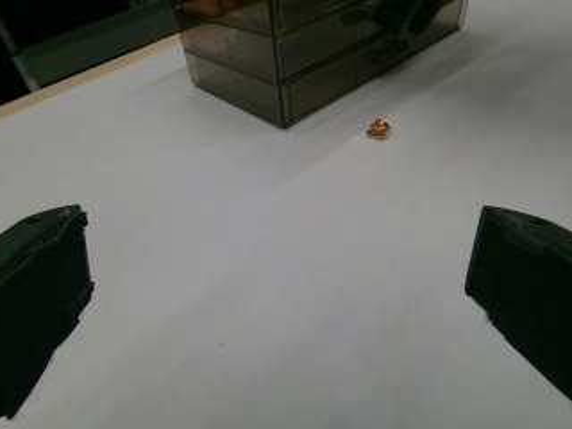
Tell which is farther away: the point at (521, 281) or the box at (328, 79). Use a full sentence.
Checking the point at (521, 281) against the box at (328, 79), the farther from the camera turns out to be the box at (328, 79).
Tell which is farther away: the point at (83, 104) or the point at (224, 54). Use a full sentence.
Checking the point at (83, 104) against the point at (224, 54), the farther from the camera turns out to be the point at (83, 104).
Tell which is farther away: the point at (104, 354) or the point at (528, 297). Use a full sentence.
Checking the point at (104, 354) against the point at (528, 297), the farther from the camera turns out to be the point at (104, 354).
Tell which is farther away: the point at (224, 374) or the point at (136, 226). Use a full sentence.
Checking the point at (224, 374) against the point at (136, 226), the farther from the camera turns out to be the point at (136, 226).
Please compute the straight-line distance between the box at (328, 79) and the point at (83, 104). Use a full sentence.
The actual distance between the box at (328, 79) and the point at (83, 104) is close to 24.1 centimetres.
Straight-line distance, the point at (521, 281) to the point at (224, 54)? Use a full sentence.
The point at (521, 281) and the point at (224, 54) are 27.5 centimetres apart.
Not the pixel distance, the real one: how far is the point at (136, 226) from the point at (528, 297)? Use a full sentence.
A straight line from the point at (136, 226) to the point at (528, 297) would be 20.3 centimetres long.
